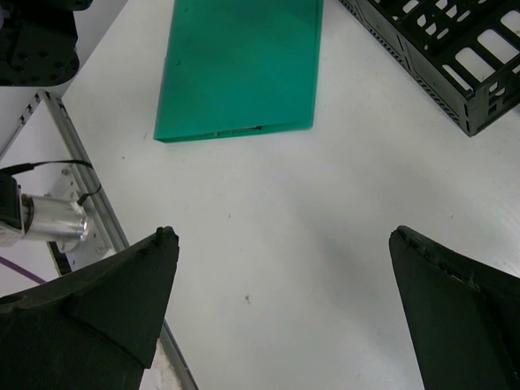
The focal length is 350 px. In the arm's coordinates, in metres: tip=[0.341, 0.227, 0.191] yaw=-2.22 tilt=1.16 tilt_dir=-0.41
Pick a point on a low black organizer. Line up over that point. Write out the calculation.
Low black organizer: at (476, 32)
Spot straight below the gripper: (389, 253)
Gap right in the picture ≈ 0.097 m
Gap up in the picture ≈ 0.197 m
Picture right, in the arm's axes = (cos(yaw), sin(yaw)) = (cos(-2.22), sin(-2.22)) = (-0.605, -0.797)
Picture up, in the arm's axes = (-sin(yaw), cos(yaw)) = (0.797, -0.605)
Move = gap right * picture right + gap up * picture up = 0.097 * (-0.605, -0.797) + 0.197 * (0.797, -0.605) = (0.098, -0.196) m
Target = tip + move = (0.341, 0.227) + (0.098, -0.196) = (0.439, 0.031) m
Length of the move = sqrt(0.098^2 + (-0.196)^2) = 0.219 m
Lined up to begin with (within 0.02 m)? 0.219 >= 0.02, so no
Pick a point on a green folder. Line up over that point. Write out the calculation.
Green folder: at (240, 73)
Spot straight below the gripper: (389, 253)
Gap right in the picture ≈ -0.165 m
Gap up in the picture ≈ 0.227 m
Picture right, in the arm's axes = (cos(yaw), sin(yaw)) = (cos(-2.22), sin(-2.22)) = (-0.605, -0.797)
Picture up, in the arm's axes = (-sin(yaw), cos(yaw)) = (0.797, -0.605)
Move = gap right * picture right + gap up * picture up = -0.165 * (-0.605, -0.797) + 0.227 * (0.797, -0.605) = (0.281, -0.006) m
Target = tip + move = (0.341, 0.227) + (0.281, -0.006) = (0.622, 0.221) m
Length of the move = sqrt(0.281^2 + (-0.006)^2) = 0.281 m
Lined up to begin with (within 0.02 m)? 0.281 >= 0.02, so no
